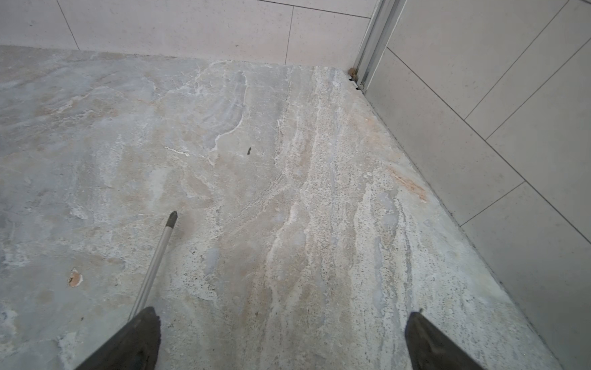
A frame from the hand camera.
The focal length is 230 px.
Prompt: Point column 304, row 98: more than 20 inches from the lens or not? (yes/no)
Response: no

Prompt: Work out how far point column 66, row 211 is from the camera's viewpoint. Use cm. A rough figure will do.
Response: About 17 centimeters.

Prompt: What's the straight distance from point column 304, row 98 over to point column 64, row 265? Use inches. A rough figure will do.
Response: Straight line: 12 inches.

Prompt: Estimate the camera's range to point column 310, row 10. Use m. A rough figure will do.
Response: Its depth is about 0.36 meters.

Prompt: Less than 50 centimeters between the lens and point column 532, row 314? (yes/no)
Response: yes

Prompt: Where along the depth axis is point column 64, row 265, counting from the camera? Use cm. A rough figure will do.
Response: Maybe 15 centimeters.

